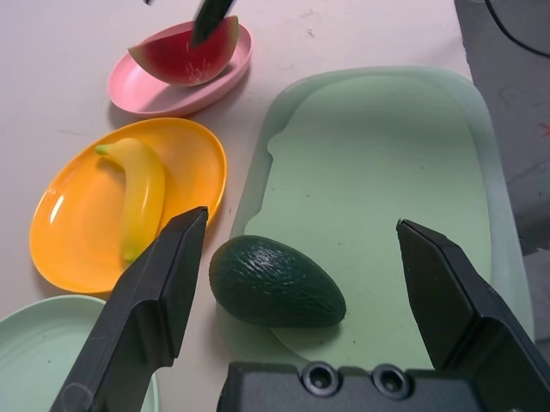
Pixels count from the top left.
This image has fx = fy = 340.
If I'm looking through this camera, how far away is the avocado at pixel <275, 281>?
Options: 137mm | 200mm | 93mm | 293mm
200mm
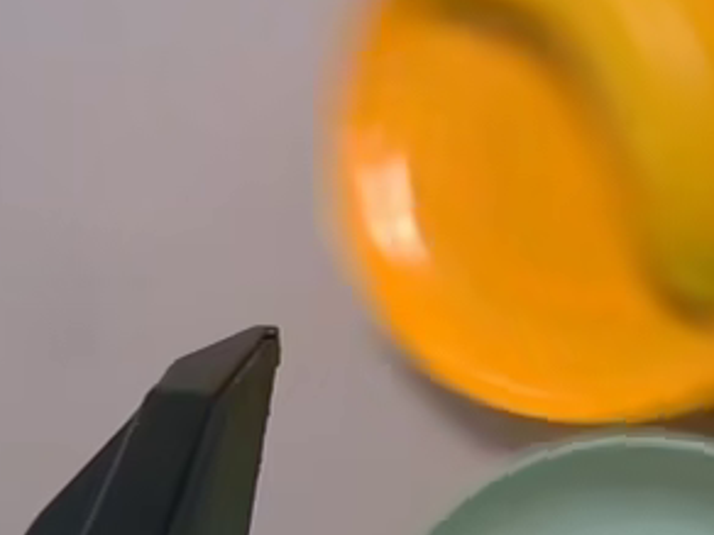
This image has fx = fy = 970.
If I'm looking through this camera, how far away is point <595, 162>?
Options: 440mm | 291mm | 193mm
291mm
